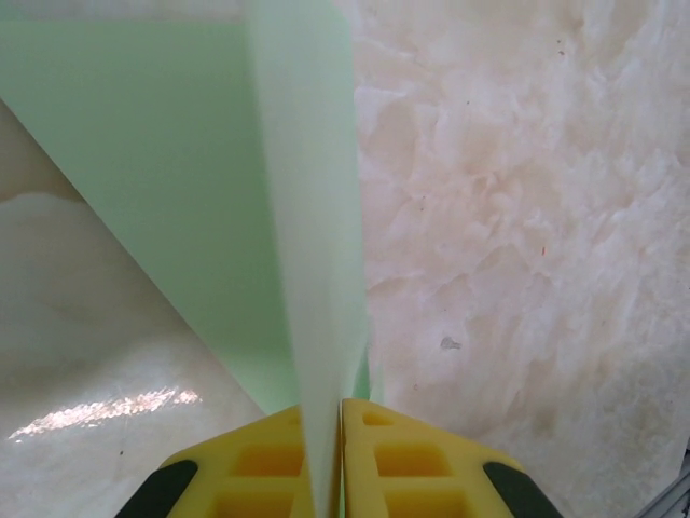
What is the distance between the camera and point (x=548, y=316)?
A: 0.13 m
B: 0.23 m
B
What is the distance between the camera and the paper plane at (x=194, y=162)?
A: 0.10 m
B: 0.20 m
A
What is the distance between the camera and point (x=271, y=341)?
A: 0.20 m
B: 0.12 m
B
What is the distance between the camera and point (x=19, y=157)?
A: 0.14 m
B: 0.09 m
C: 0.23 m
B
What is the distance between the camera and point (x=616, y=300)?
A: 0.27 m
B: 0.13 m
A
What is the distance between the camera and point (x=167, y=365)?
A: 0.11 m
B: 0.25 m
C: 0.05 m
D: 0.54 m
A
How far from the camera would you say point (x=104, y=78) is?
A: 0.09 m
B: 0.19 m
A
